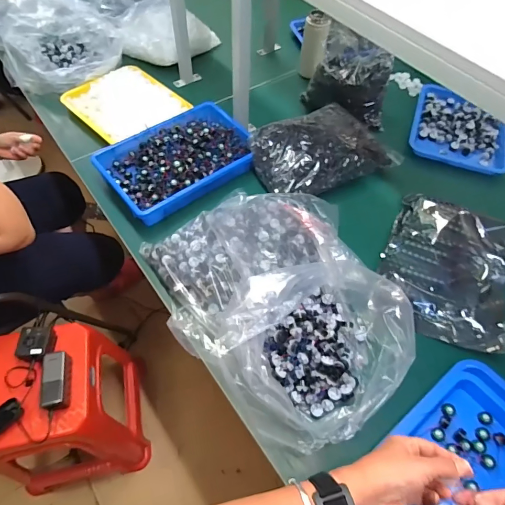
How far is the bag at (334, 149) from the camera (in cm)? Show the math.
Edges: (255, 173), (374, 135)
Actual span ≈ 31.3 cm
Apparent span = √((374 - 255)² + (173 - 135)²) = 125 px
Focal length ≈ 370 px
Depth = focal length · actual span / apparent span = 370 · 31.3 / 125 = 92.6 cm
